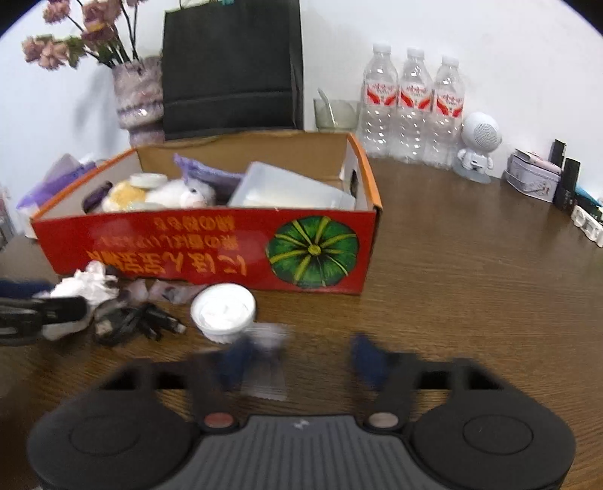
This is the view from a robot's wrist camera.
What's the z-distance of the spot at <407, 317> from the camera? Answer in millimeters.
185mm.
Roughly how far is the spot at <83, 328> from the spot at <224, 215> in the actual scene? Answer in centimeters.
13.3cm.
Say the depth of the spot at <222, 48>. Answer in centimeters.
34.0cm.
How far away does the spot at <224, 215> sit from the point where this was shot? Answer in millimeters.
162mm.
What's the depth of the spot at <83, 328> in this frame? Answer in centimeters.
15.2cm.
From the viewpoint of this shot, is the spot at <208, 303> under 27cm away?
Yes.
